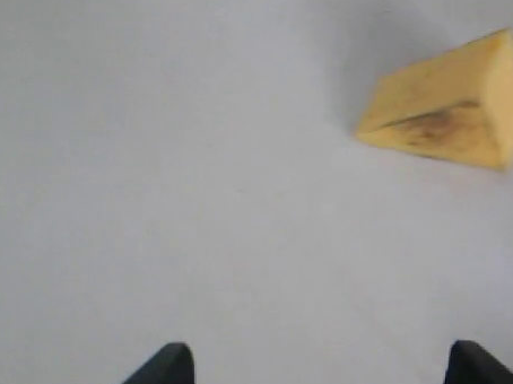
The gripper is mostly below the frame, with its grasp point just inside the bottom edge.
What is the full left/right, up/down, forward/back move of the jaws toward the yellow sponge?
Right 51 mm, up 44 mm, forward 103 mm
